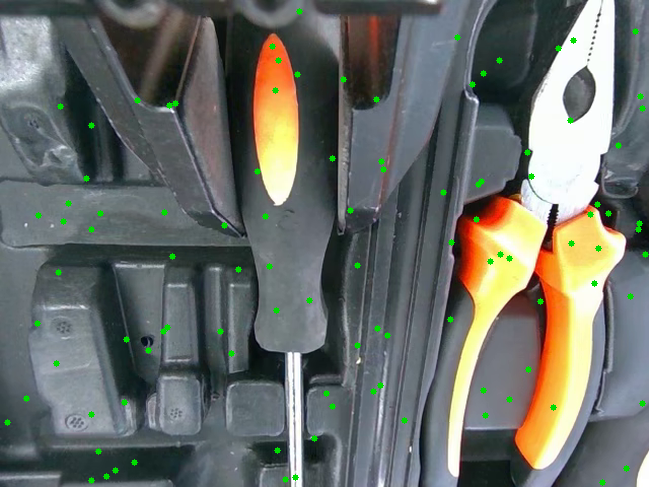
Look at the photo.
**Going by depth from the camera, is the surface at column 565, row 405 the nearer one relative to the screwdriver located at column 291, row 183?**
no

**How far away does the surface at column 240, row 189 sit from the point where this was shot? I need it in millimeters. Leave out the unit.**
84

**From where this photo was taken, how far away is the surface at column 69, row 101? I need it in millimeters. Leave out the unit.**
85

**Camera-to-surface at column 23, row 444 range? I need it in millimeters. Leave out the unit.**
120

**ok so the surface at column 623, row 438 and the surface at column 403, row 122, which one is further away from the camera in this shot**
surface at column 623, row 438

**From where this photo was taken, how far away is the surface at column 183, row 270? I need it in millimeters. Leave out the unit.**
104

